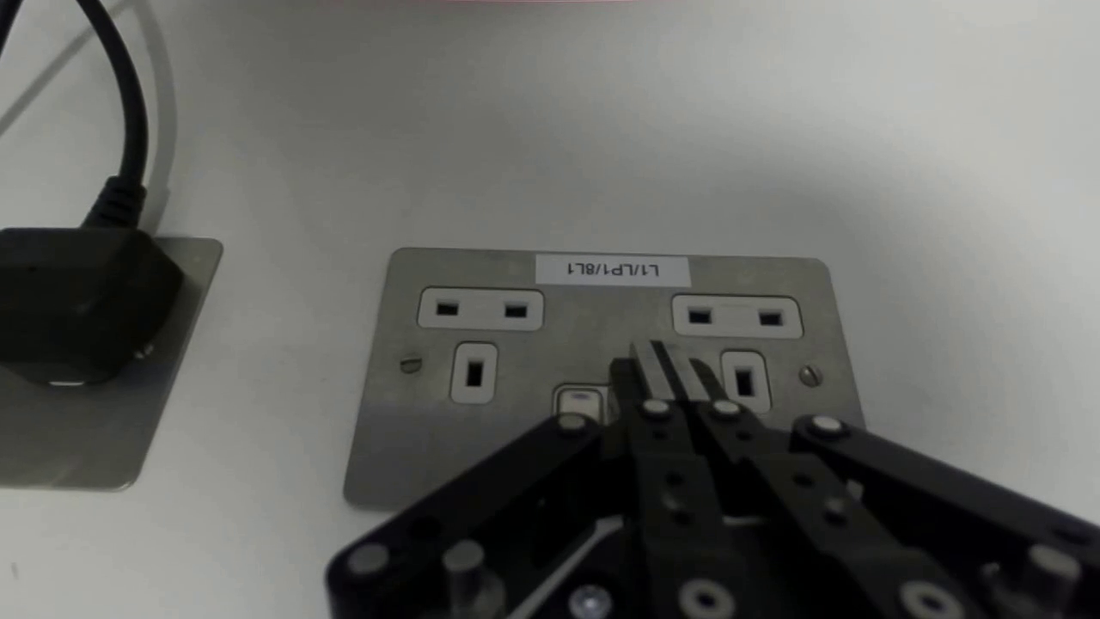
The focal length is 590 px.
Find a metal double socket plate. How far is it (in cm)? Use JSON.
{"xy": [446, 446], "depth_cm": 16.8}
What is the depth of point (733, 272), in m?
0.195
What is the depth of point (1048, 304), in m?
0.188
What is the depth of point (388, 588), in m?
0.080
